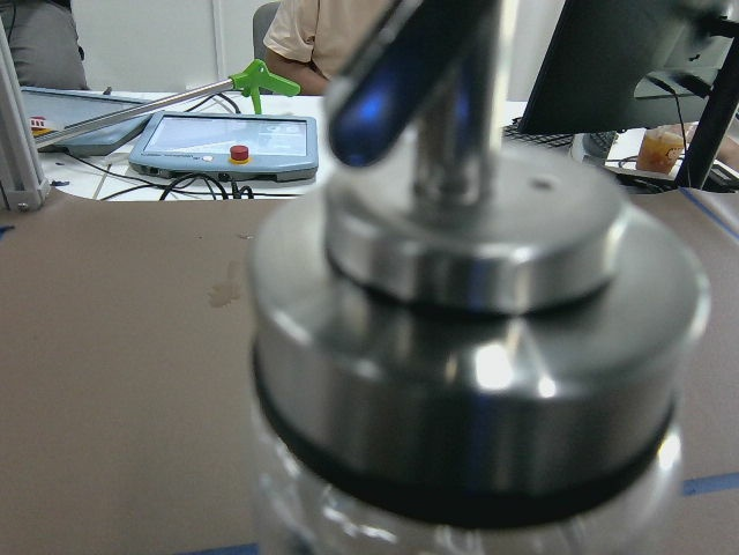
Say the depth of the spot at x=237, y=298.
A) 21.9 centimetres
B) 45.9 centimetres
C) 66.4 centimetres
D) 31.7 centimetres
B) 45.9 centimetres
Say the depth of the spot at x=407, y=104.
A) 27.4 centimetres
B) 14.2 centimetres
B) 14.2 centimetres
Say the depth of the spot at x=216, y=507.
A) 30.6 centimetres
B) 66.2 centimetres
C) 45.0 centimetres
A) 30.6 centimetres
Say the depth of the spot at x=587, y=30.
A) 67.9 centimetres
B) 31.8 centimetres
A) 67.9 centimetres
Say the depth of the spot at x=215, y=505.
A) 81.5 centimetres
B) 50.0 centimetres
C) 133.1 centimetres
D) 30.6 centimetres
D) 30.6 centimetres
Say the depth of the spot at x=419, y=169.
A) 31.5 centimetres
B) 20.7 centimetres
B) 20.7 centimetres
